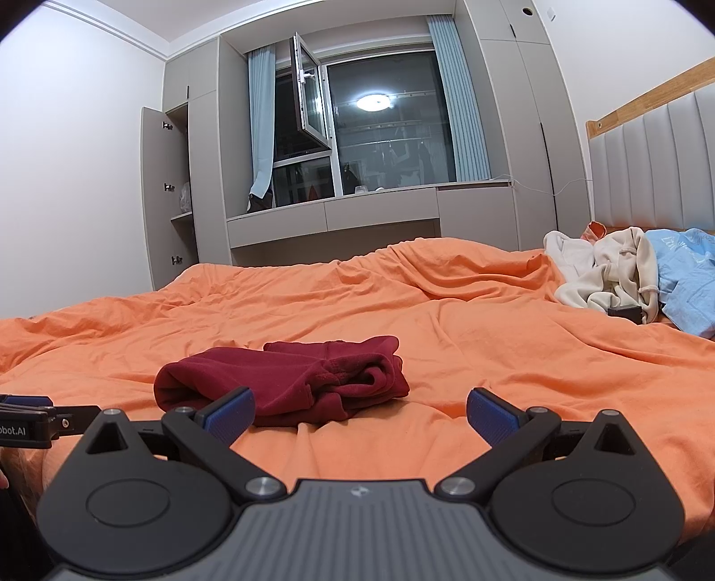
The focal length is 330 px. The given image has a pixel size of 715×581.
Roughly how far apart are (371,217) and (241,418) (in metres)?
1.899

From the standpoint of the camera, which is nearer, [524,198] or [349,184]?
[524,198]

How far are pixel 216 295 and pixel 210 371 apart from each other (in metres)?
1.153

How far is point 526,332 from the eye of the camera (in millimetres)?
449

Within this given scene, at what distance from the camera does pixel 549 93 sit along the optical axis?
5.030 feet

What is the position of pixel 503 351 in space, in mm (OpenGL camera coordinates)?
(203, -56, -444)

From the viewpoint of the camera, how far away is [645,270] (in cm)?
46.1

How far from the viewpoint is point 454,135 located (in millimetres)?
2116

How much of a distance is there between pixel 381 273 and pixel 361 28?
8.092 ft

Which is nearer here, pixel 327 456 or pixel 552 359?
pixel 327 456

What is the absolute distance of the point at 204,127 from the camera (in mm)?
1936

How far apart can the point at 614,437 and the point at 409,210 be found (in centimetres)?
191.7

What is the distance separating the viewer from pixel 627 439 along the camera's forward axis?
6.2cm

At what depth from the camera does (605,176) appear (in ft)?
3.555

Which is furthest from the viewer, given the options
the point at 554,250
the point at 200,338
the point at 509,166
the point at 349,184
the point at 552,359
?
the point at 349,184

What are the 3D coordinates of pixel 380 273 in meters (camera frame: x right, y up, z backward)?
(0.057, 0.121, -1.038)

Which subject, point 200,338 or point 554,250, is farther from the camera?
point 554,250

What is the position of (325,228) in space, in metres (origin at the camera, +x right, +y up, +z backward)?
(-0.222, 0.506, -1.969)

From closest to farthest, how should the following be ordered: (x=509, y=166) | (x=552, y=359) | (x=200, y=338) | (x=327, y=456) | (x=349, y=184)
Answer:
1. (x=327, y=456)
2. (x=552, y=359)
3. (x=200, y=338)
4. (x=509, y=166)
5. (x=349, y=184)

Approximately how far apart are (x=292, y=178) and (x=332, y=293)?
206.1 cm

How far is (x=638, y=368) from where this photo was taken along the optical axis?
297mm

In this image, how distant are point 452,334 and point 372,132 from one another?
2629mm

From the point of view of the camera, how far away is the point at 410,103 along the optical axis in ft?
8.258
